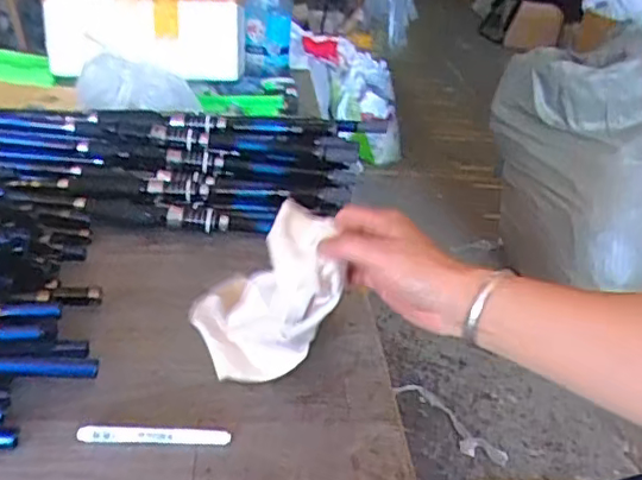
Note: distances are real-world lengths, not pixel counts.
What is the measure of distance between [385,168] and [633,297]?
7.800 ft

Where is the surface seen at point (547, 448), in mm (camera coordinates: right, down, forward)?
(547, 503, 1624)

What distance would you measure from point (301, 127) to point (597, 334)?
1.882ft

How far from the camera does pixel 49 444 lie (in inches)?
21.22

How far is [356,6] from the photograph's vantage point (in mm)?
2533

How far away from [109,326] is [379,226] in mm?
307

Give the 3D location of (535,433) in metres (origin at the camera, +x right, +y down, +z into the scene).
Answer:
(0.527, 0.474, 1.653)

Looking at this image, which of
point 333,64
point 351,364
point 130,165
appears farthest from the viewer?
point 333,64

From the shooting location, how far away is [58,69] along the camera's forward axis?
111.1 centimetres

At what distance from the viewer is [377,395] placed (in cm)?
62.5

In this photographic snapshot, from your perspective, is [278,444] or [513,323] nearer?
[513,323]

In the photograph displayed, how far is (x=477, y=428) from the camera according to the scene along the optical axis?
5.517 ft

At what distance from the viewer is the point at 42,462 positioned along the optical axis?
1.716ft

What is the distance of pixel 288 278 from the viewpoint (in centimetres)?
53.0

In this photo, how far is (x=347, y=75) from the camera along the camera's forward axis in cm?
258.2

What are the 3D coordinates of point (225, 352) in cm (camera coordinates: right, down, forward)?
(-9.0, 10.6, 63.5)

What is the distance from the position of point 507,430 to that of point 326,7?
1698 mm

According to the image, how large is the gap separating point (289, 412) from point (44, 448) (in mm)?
201

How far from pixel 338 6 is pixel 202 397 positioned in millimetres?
2192

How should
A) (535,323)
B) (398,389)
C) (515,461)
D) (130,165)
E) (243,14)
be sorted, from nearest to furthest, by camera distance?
(535,323) < (130,165) < (243,14) < (515,461) < (398,389)

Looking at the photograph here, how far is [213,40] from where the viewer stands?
1144 mm

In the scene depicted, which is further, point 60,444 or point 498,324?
point 60,444

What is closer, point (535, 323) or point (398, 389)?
point (535, 323)
